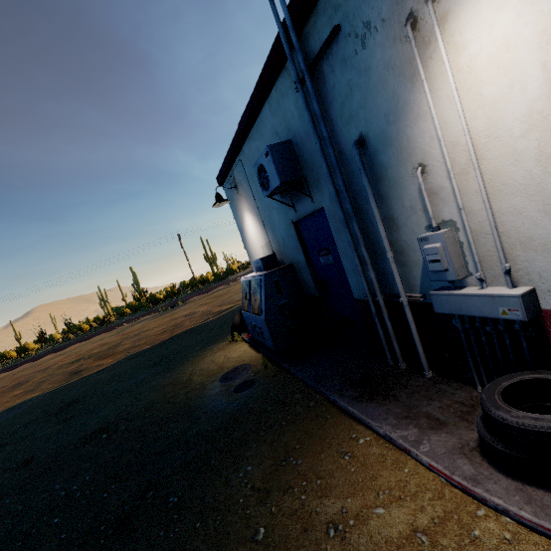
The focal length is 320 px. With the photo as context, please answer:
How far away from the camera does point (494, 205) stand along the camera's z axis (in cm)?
238

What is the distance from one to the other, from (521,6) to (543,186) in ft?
3.29

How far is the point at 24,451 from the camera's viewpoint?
667 centimetres

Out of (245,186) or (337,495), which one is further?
(245,186)

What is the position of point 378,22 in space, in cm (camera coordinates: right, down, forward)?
(83, -206, 272)

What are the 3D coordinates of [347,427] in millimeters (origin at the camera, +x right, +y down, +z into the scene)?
(734, 1562, 3261)

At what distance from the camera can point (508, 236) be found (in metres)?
2.37

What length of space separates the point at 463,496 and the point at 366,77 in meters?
3.41

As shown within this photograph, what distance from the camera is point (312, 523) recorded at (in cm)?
228

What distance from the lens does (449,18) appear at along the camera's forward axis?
2238mm

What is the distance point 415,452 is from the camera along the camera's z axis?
2.51 metres

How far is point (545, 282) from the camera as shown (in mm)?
2254

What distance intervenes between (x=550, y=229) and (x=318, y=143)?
2.47m

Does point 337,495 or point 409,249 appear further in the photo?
point 409,249

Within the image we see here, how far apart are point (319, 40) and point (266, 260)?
3.91m

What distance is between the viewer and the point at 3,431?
8730 millimetres

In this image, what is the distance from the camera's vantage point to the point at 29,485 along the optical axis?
481 centimetres

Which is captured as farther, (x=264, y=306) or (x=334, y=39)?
(x=264, y=306)

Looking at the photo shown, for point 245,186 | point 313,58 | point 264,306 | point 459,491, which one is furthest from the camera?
point 245,186

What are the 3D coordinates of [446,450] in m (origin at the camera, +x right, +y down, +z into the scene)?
(1.29, 1.33, 2.44)

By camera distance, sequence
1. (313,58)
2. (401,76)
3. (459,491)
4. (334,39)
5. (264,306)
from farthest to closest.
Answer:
1. (264,306)
2. (313,58)
3. (334,39)
4. (401,76)
5. (459,491)

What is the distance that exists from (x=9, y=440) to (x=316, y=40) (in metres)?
10.9

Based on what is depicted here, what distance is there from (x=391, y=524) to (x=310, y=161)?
154 inches
